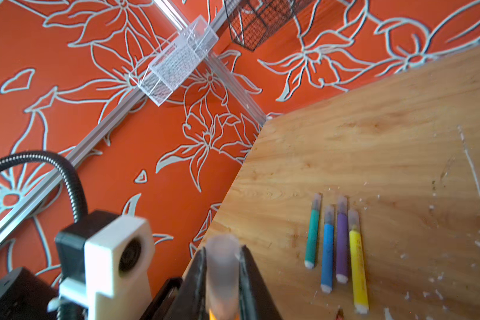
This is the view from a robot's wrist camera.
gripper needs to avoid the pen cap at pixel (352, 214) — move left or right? left
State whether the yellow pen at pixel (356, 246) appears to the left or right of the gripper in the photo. right
